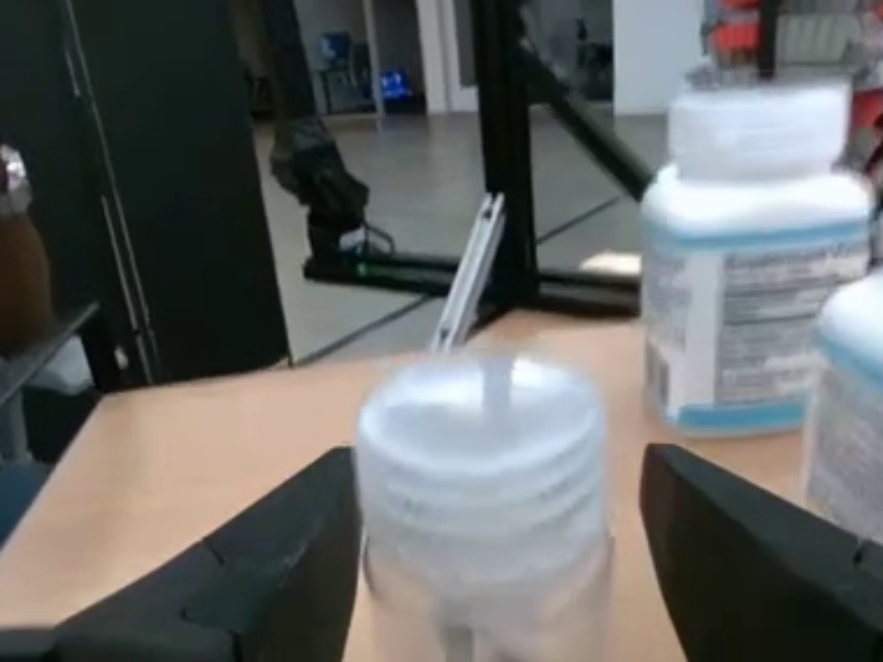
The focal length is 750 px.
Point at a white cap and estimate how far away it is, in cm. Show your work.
Location: (479, 456)
Edge pixels: (356, 478), (602, 473)
Size in pixels = sqrt((602 - 356)^2 + (478 - 473)^2) = 246 px
Actual size ≈ 3.1 cm
Distance = focal length * actual size / size in pixels = 750 * 3.1 / 246 = 9.5 cm
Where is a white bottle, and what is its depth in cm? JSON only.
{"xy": [754, 205], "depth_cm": 16.7}
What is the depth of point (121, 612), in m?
0.060
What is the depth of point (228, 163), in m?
2.361
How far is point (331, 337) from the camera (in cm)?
299.1
